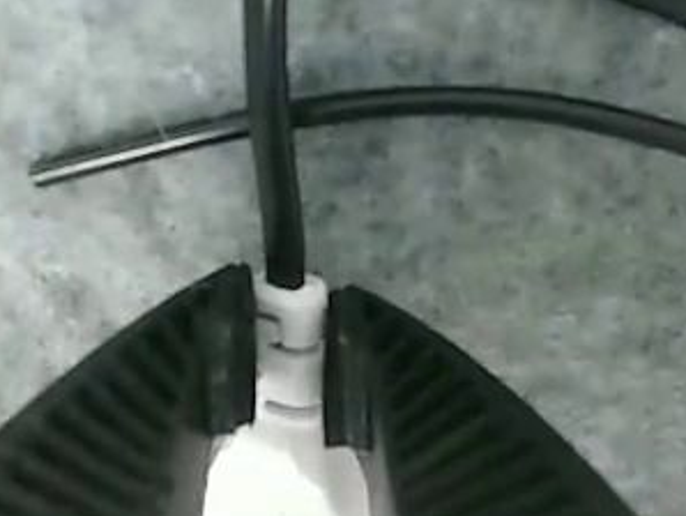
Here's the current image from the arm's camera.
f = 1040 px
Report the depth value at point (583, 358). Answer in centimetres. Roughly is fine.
13 centimetres

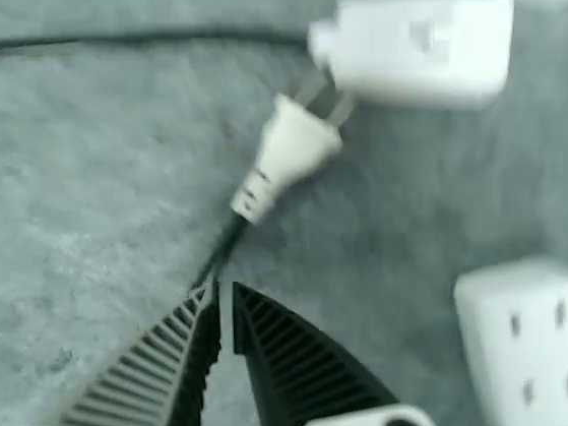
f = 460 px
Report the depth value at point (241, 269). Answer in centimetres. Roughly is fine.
15 centimetres

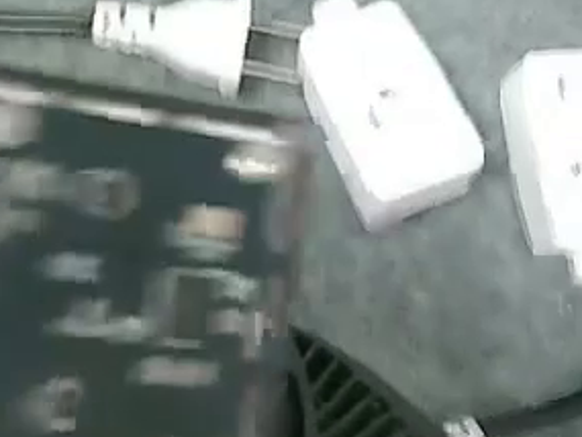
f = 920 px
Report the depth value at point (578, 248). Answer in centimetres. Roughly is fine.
22 centimetres

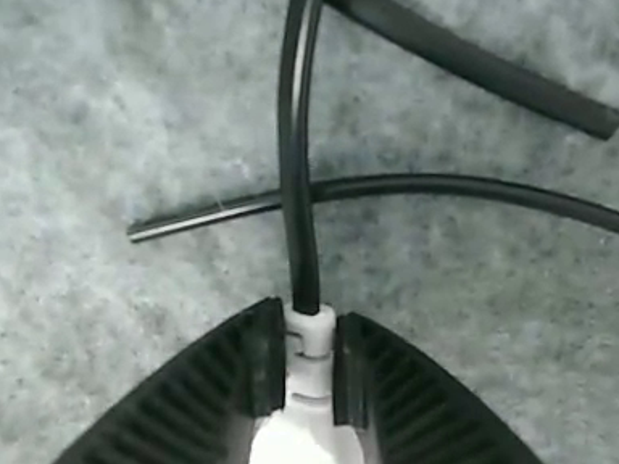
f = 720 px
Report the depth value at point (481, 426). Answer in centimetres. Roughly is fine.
9 centimetres

